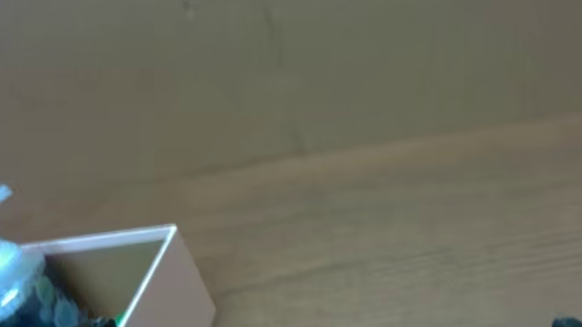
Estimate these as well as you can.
Is pixel (x=149, y=221) less than 400 millimeters away from where the picture was taken? Reply YES or NO.

NO

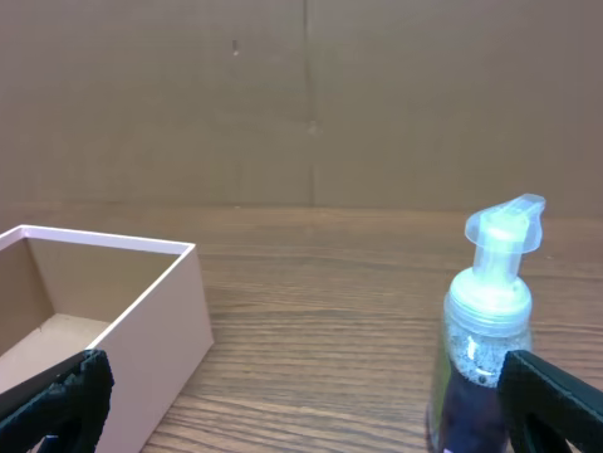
Is pixel (x=82, y=312) less than 230 millimeters away from where the picture was taken? Reply YES or NO.

NO

